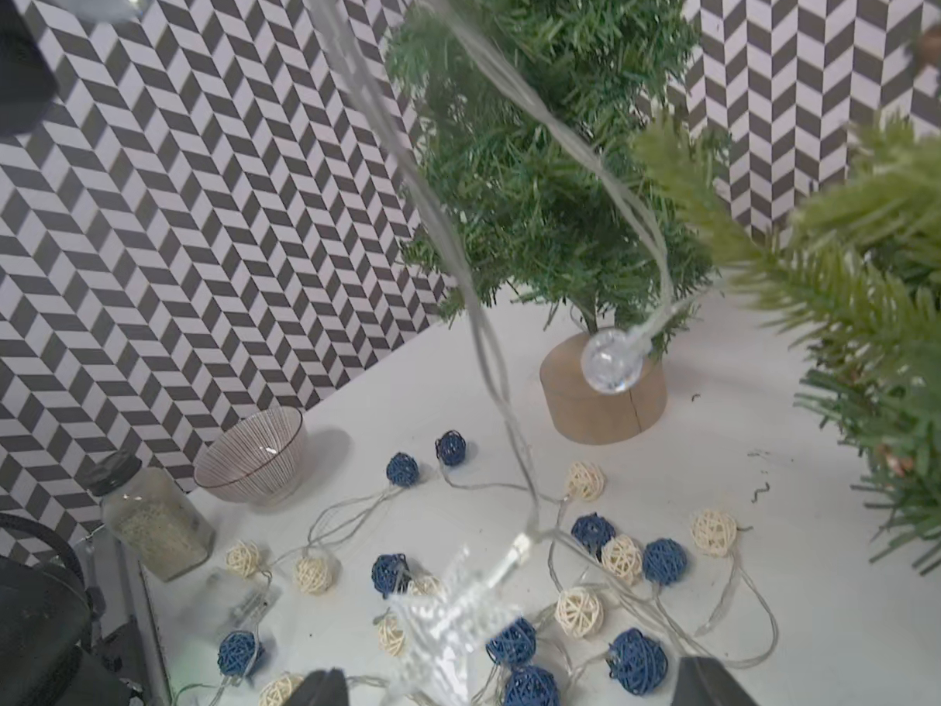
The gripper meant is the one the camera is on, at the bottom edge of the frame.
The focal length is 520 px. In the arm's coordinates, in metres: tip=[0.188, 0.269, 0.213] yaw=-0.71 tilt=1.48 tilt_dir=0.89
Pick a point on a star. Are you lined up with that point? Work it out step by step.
Star: at (449, 620)
Where the gripper would land if it went straight down: below the picture
Error right in the picture: about -0.066 m
Error up in the picture: about 0.167 m
Picture right, in the arm's axes = (cos(yaw), sin(yaw)) = (cos(-0.71), sin(-0.71)) = (0.758, -0.652)
Picture up, in the arm's axes = (-sin(yaw), cos(yaw)) = (0.652, 0.758)
Move = error right * picture right + error up * picture up = -0.066 * (0.758, -0.652) + 0.167 * (0.652, 0.758) = (0.059, 0.170) m
New position = tip + move = (0.188, 0.269) + (0.059, 0.170) = (0.247, 0.439) m
Distance to move = sqrt(0.059^2 + 0.170^2) = 0.180 m
Lined up (within 0.02 m)? 0.180 >= 0.02, so no
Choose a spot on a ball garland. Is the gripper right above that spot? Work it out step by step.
Ball garland: at (526, 697)
Where the gripper would land if it went straight down: below the picture
Error right in the picture: about -0.018 m
Error up in the picture: about 0.105 m
Picture right, in the arm's axes = (cos(yaw), sin(yaw)) = (cos(-0.71), sin(-0.71)) = (0.758, -0.652)
Picture up, in the arm's axes = (-sin(yaw), cos(yaw)) = (0.652, 0.758)
Move = error right * picture right + error up * picture up = -0.018 * (0.758, -0.652) + 0.105 * (0.652, 0.758) = (0.055, 0.091) m
New position = tip + move = (0.188, 0.269) + (0.055, 0.091) = (0.243, 0.360) m
Distance to move = sqrt(0.055^2 + 0.091^2) = 0.106 m
Lined up (within 0.02 m)? 0.106 >= 0.02, so no
